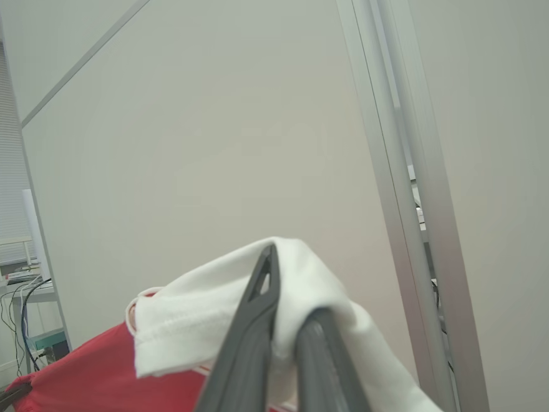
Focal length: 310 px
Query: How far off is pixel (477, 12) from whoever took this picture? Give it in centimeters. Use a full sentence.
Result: The estimated depth of pixel (477, 12) from the camera is 29.8 centimeters.
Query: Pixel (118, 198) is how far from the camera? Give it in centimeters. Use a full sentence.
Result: The range from the camera to pixel (118, 198) is 65.1 centimeters.
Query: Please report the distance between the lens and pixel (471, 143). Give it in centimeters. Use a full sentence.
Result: The camera is separated from pixel (471, 143) by 31.4 centimeters.
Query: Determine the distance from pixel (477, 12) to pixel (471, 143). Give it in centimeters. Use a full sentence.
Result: The 3D distance between pixel (477, 12) and pixel (471, 143) comes to 13.2 centimeters.
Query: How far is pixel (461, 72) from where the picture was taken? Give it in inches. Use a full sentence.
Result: Pixel (461, 72) has a depth from the camera of 12.3 inches.
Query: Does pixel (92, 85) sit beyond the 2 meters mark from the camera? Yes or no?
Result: No.
